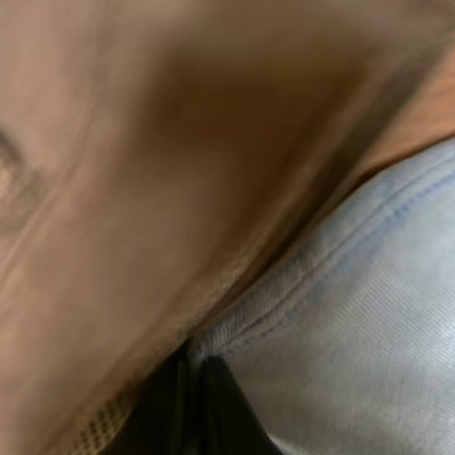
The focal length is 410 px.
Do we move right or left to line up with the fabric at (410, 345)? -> Right.
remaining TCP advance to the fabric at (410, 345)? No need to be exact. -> Approx. 23 millimetres.
